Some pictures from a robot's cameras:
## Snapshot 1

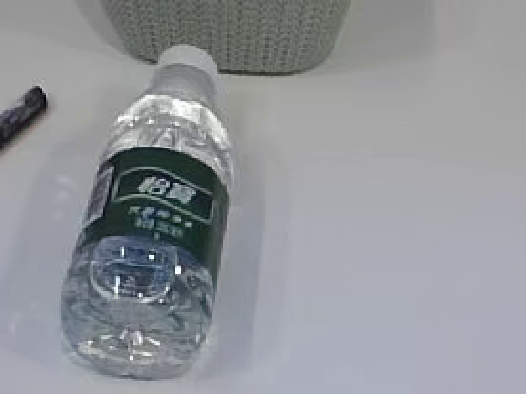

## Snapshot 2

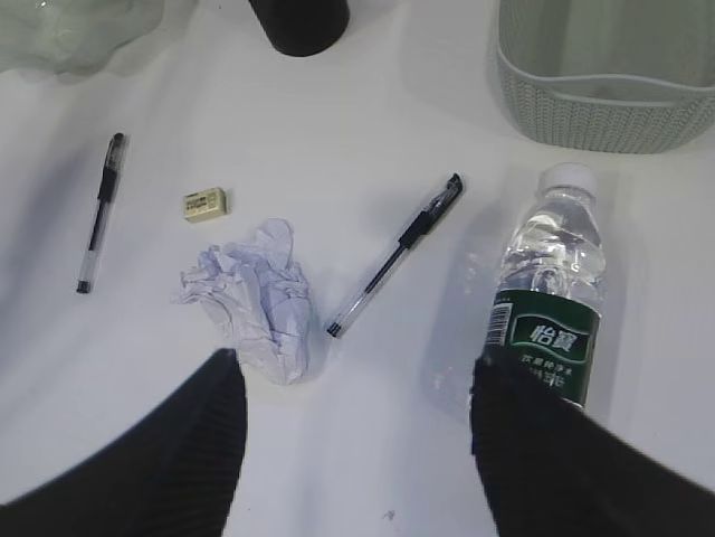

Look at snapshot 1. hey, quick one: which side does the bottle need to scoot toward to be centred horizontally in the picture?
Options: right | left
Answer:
right
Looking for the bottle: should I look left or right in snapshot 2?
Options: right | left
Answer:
right
